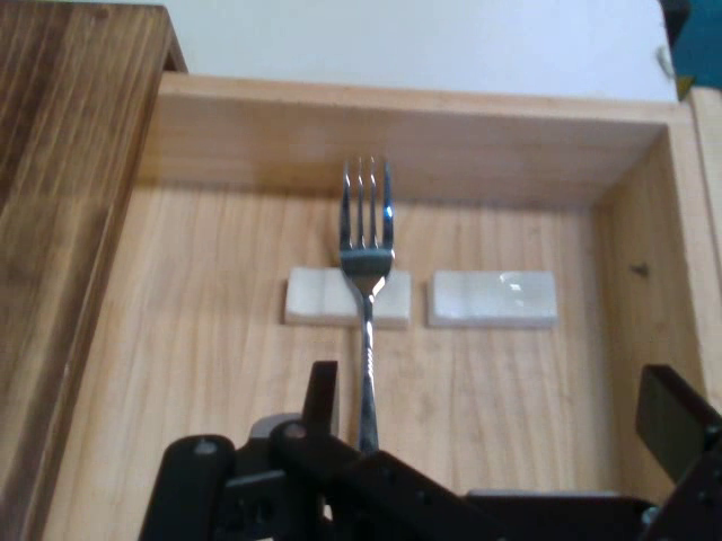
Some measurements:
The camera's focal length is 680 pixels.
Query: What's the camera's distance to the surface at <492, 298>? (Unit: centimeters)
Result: 40.5
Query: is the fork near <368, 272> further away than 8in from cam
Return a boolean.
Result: True
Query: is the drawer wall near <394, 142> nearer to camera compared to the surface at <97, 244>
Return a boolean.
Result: False
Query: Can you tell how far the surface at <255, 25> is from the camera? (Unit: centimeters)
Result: 53.1
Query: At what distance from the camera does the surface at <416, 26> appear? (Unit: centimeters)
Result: 53.6
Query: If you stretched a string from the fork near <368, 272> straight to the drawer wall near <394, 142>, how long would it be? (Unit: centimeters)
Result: 7.8
